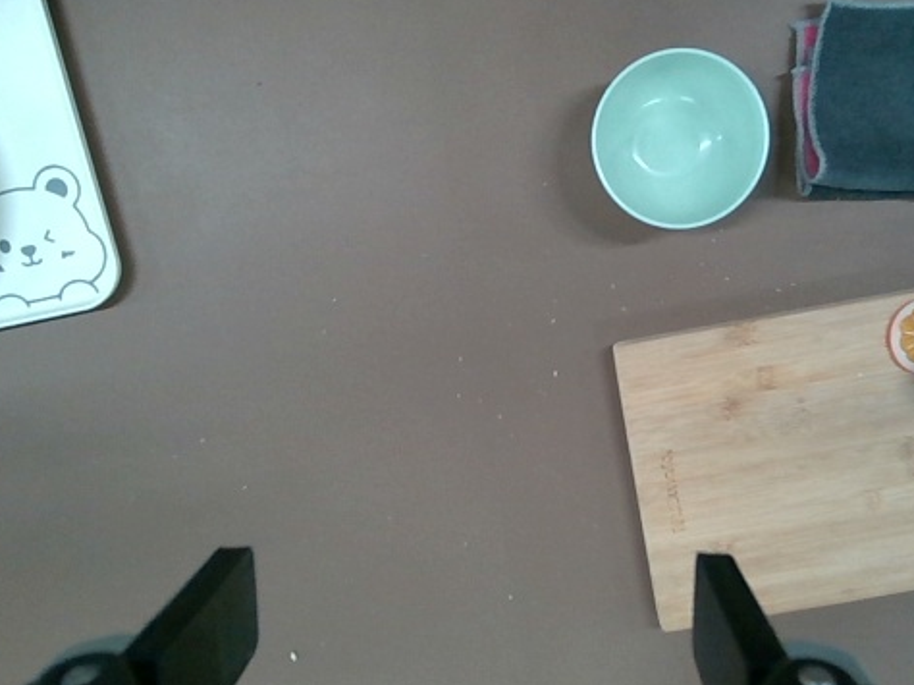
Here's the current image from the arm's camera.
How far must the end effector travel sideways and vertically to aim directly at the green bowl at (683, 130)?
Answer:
right by 4.9 inches and up by 5.4 inches
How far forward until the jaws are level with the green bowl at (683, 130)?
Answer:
about 15.4 inches
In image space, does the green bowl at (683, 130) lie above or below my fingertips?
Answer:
above
